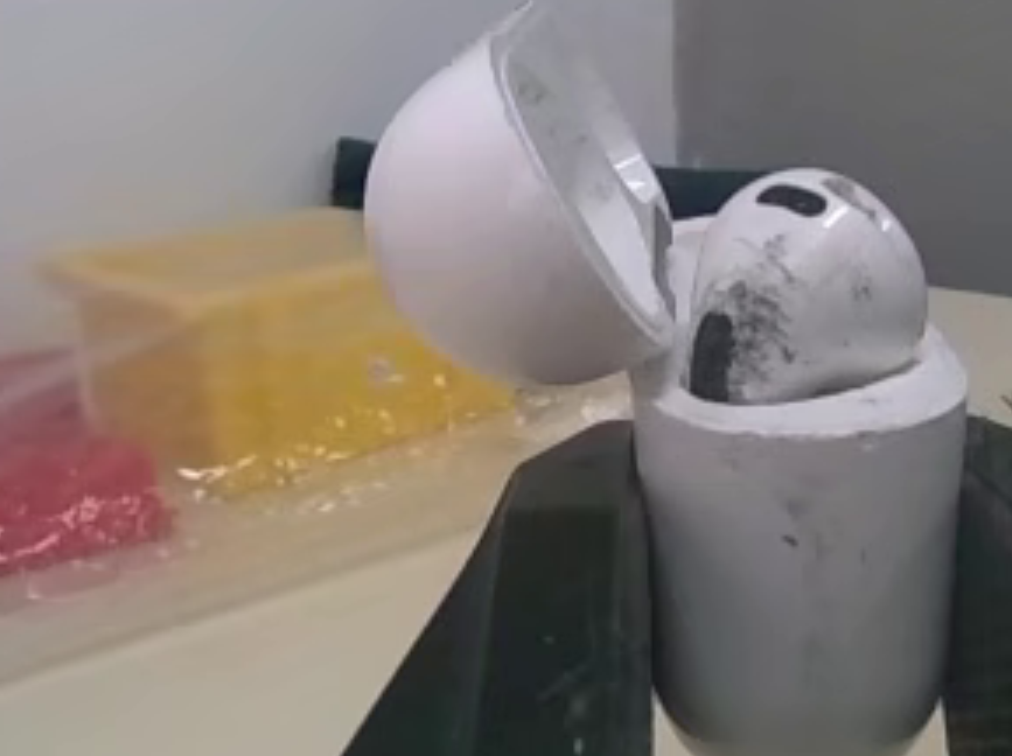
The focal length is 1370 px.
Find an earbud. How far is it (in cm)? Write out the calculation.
Pixel: (810, 274)
Edges: (695, 287), (926, 287)
Size in pixels = 926 - 695 = 231 px
Real size ≈ 1.4 cm
Depth = focal length * real size / size in pixels = 1370 * 1.4 / 231 = 8.3 cm
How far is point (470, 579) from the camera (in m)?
0.076
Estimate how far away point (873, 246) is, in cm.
7.9
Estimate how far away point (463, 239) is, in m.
0.074
